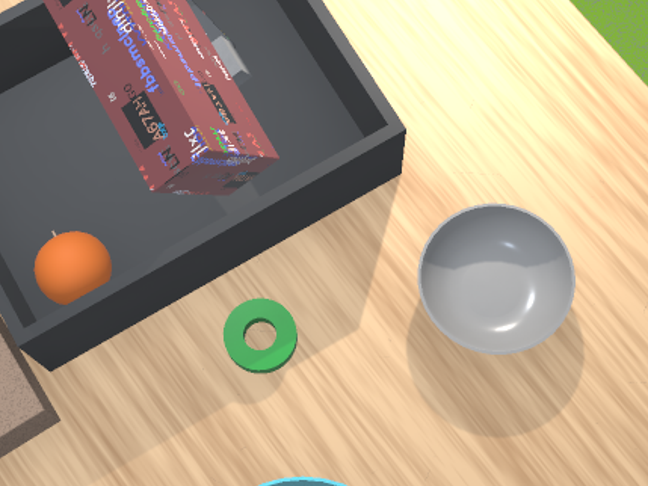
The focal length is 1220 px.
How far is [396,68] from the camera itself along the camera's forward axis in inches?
49.80

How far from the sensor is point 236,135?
111.3 cm

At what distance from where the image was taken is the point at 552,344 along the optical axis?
3.862ft

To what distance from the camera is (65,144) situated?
124.6 cm

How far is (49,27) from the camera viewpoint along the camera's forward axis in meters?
1.21

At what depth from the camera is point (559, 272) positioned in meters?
1.17

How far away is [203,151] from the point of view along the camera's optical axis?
104.0 cm

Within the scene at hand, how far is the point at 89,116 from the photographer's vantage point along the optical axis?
1254 mm

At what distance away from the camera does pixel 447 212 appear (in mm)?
1219

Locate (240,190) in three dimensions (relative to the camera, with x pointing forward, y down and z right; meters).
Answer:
(1.227, -0.053, -0.084)

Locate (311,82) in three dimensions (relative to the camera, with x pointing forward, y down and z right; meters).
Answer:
(1.259, -0.166, -0.013)

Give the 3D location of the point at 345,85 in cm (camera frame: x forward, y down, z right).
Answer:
(119.8, -15.5, 2.1)
